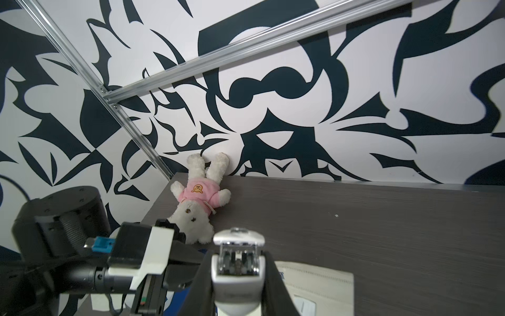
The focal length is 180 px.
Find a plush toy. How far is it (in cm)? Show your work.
Pixel: (198, 198)
Edge pixels: (196, 241), (203, 158)
Apparent size = sqrt((203 - 196)**2 + (241 - 158)**2) = 83 px
Physical size ~ 28.8 cm
Depth = focal length * physical size / apparent size = 180 * 28.8 / 83 = 62.5 cm
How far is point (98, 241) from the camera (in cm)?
19.3
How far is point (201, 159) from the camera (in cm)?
70.2
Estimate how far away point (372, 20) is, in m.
0.307
